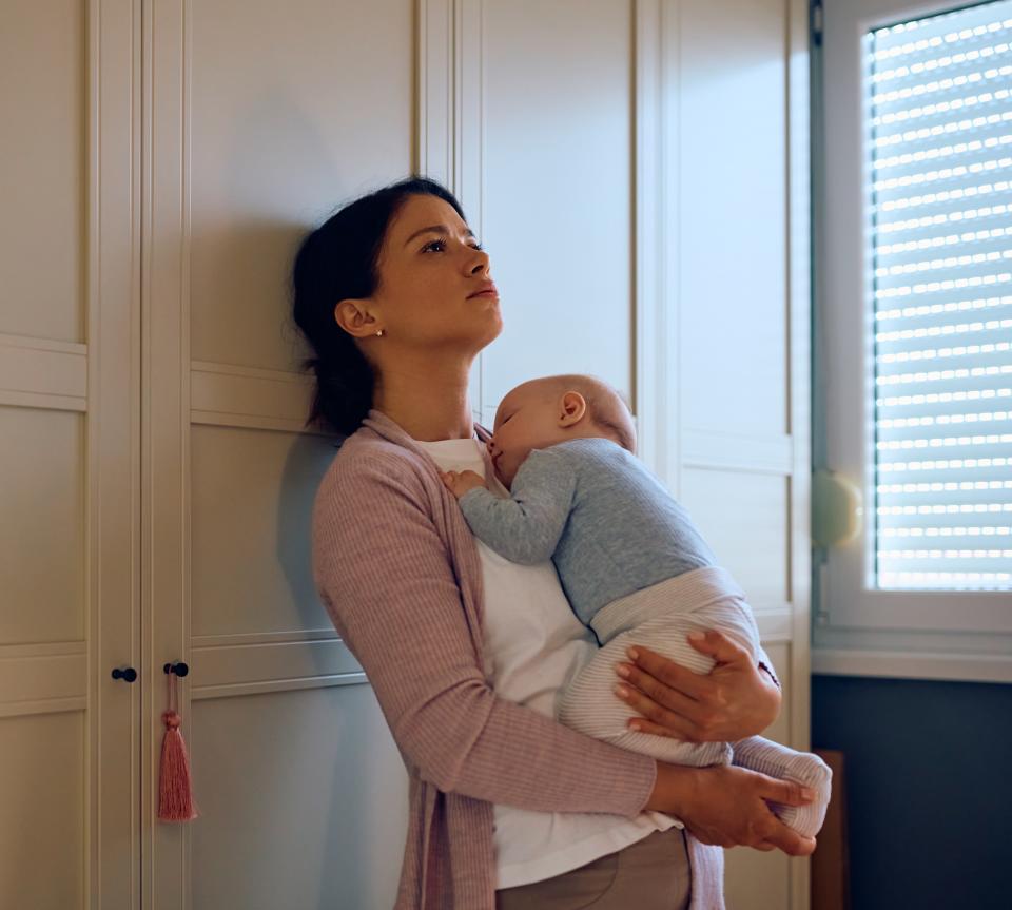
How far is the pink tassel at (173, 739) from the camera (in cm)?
141.3
